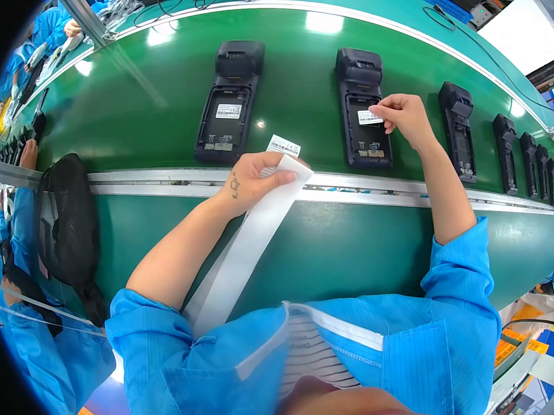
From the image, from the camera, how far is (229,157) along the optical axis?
30.2 cm

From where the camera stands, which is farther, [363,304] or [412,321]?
[363,304]

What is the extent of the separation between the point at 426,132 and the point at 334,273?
0.839ft

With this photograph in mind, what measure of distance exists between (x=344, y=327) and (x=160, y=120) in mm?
1127

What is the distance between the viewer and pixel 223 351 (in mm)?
200

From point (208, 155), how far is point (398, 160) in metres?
0.34

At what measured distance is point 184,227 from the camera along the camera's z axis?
0.26 m

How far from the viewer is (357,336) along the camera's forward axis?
0.564 feet

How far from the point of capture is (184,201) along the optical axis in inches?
16.53

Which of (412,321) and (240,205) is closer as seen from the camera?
(412,321)

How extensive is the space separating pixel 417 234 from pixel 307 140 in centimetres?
24.4

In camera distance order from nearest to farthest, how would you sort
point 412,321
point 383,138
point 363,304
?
point 412,321, point 363,304, point 383,138

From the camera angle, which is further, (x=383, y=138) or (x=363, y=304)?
(x=383, y=138)

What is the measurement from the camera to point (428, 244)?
29.8cm

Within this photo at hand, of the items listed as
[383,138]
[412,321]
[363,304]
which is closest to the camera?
[412,321]

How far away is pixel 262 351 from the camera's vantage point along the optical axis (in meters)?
0.17

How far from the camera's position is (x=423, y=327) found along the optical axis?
0.461ft

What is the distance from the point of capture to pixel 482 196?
1.036ft

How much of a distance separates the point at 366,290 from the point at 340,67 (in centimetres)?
37.8

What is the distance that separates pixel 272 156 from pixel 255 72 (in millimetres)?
173

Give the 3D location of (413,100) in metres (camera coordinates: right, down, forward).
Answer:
(0.196, -0.160, 0.236)

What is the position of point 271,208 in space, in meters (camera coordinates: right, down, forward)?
(-0.006, 0.001, 0.273)

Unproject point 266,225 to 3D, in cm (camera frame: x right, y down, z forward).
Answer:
(-1.4, 2.4, 27.8)
